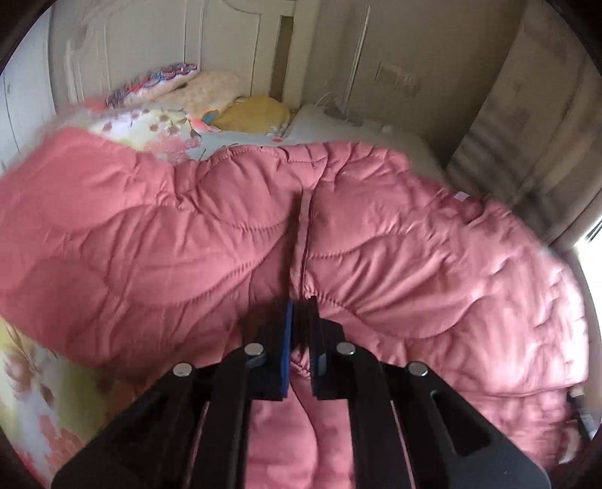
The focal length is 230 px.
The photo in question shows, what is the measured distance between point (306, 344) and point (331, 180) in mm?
141

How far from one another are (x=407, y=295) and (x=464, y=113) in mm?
1023

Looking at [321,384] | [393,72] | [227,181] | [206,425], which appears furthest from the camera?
[393,72]

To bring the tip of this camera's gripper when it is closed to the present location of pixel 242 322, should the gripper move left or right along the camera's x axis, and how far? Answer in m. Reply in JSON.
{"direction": "left", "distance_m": 0.030}

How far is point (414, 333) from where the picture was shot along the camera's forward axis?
128mm

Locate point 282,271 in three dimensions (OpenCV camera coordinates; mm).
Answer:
(-11, 15, 139)

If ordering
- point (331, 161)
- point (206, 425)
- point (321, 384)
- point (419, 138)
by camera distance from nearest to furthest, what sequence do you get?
1. point (206, 425)
2. point (321, 384)
3. point (331, 161)
4. point (419, 138)

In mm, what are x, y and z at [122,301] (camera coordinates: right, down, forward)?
(-98, 30, 98)

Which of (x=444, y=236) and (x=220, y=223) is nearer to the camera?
(x=220, y=223)

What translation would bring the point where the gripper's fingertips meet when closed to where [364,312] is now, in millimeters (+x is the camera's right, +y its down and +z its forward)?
(38, 5, 1)

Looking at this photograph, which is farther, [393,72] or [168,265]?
[393,72]

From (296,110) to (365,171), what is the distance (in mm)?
738

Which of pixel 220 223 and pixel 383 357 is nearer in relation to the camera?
pixel 383 357

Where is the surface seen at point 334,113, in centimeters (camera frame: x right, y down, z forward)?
(12.6, -48.6, 74.6)

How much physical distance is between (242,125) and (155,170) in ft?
1.835

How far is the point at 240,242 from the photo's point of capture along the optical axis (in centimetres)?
14.1

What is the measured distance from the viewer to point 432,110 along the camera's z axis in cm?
72.5

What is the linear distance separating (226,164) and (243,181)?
0.093 feet

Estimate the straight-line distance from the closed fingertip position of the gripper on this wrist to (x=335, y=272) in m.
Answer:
0.030

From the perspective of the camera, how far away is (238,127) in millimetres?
611

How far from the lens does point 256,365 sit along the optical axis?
0.243ft

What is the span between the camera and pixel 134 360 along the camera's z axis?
8.5 cm

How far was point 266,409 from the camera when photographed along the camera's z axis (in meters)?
0.092

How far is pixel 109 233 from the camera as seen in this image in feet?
0.355

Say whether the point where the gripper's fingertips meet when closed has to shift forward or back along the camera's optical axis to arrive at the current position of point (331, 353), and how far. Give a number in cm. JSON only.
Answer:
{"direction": "back", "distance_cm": 4.9}

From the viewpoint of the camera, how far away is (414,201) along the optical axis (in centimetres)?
20.9

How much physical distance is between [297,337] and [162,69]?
90.5 centimetres
